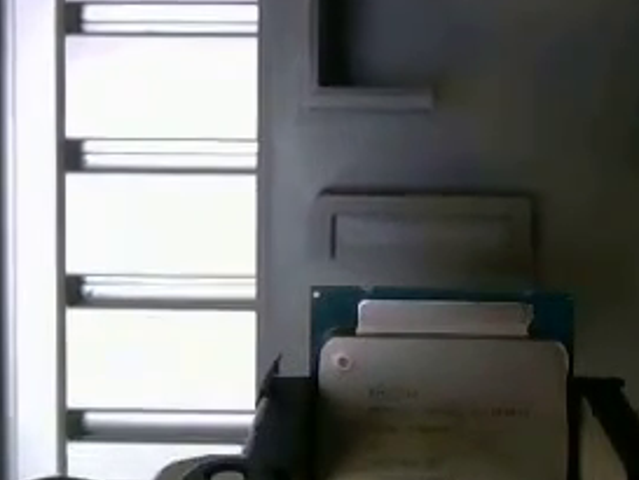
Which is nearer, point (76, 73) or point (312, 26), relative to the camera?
point (312, 26)

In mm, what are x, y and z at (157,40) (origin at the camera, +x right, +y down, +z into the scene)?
(-46, -57, 264)

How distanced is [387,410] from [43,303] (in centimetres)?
15.0

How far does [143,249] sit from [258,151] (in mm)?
46

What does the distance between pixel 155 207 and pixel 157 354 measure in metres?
0.043

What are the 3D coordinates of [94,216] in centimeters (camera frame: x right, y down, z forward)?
(-6.5, -0.7, 27.4)

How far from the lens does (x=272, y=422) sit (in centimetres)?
14.3

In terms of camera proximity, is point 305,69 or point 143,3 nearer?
point 305,69

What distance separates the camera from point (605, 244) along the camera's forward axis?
0.257m

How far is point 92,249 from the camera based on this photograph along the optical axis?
0.275 m

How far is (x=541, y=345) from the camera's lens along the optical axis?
6.19 inches

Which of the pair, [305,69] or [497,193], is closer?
[305,69]

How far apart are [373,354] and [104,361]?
142 mm

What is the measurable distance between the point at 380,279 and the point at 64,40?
114 mm

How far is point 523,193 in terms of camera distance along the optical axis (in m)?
0.257

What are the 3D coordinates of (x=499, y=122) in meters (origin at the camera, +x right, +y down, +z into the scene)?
(0.050, -0.033, 0.254)

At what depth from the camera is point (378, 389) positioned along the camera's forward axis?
16.0cm

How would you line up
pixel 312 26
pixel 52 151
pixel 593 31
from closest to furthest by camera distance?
pixel 312 26
pixel 593 31
pixel 52 151

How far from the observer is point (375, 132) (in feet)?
0.842

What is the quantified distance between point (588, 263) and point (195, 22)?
5.16 inches

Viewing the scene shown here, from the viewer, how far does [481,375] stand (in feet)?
0.518

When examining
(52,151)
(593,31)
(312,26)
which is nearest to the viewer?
(312,26)

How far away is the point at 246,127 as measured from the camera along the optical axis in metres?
0.266
